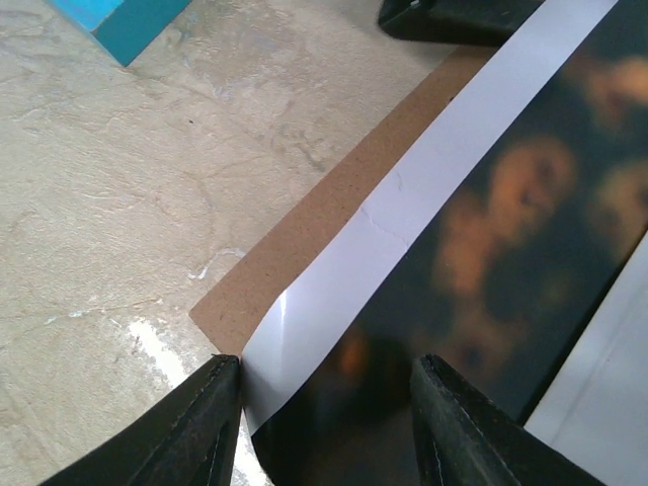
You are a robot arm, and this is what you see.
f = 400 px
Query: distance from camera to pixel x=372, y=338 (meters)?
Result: Around 0.107 m.
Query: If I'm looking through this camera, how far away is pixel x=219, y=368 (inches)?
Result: About 3.3 in.
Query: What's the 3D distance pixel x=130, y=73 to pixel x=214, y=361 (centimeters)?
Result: Around 13.0 cm.
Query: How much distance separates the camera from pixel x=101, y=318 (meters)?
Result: About 0.136 m.
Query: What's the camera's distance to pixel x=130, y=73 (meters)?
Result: Estimated at 0.158 m.
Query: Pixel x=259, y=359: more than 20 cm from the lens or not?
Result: no
